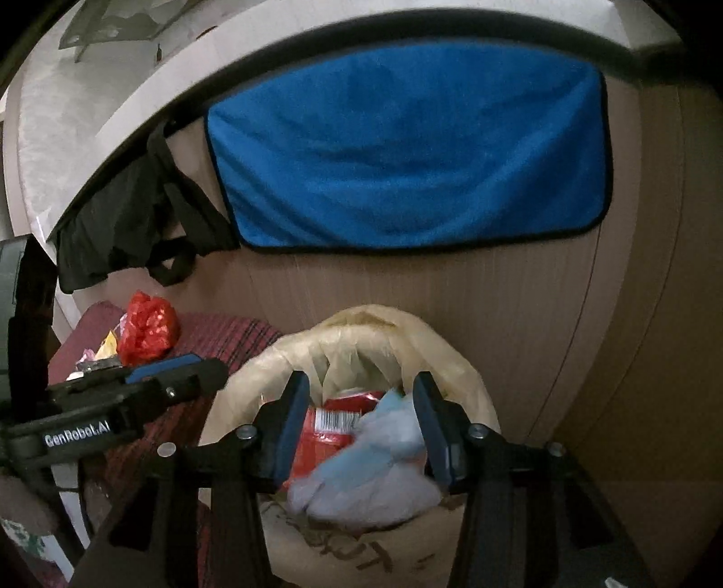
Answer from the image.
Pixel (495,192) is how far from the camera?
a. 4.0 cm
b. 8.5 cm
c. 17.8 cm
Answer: c
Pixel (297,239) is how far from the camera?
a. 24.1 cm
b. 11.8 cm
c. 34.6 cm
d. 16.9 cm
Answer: a
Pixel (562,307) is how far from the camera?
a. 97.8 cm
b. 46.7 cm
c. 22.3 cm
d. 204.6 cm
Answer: c
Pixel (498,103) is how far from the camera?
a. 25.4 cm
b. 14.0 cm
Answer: b
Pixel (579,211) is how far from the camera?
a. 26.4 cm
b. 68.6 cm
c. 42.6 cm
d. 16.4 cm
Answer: d
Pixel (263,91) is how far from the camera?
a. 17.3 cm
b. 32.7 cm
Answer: a
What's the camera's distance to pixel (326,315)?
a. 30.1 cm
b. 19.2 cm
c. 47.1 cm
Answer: a
